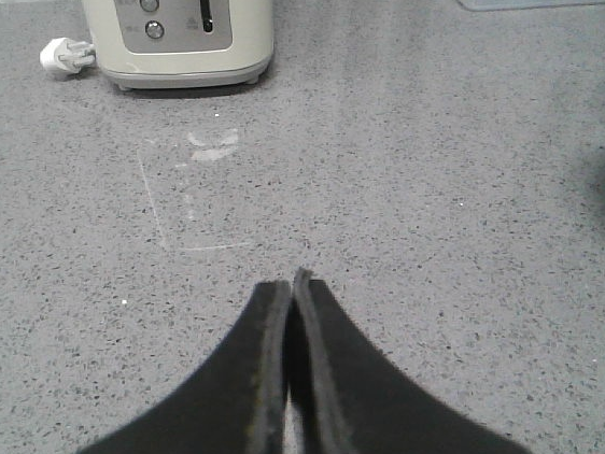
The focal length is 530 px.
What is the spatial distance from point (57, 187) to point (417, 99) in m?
0.286

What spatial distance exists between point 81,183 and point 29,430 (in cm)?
17.5

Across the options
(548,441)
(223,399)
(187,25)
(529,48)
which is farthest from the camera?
(529,48)

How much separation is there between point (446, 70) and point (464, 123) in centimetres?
8.7

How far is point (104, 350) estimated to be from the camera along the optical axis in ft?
0.873

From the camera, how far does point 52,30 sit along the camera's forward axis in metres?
0.546

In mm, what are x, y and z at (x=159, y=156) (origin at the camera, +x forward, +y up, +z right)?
(383, 52, -105)

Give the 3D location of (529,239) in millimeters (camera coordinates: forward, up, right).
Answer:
(320, -7, 134)

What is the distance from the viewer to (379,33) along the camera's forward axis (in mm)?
533

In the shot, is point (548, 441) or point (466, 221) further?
point (466, 221)

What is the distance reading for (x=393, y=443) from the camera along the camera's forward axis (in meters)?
0.063

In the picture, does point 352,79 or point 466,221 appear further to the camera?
point 352,79

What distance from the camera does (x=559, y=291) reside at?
0.959 ft

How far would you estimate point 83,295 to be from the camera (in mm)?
290

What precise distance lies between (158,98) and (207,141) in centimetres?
8.2

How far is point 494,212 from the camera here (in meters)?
0.337

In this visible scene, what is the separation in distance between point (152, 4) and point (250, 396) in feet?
1.215

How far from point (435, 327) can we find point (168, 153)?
0.740 feet

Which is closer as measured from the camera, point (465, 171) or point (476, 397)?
point (476, 397)

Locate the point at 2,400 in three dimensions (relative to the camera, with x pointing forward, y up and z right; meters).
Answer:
(0.247, -0.080, -0.138)

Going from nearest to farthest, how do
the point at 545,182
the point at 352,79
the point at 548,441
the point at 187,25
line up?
the point at 548,441, the point at 545,182, the point at 187,25, the point at 352,79

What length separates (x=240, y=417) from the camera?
69 millimetres

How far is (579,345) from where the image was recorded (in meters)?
0.268
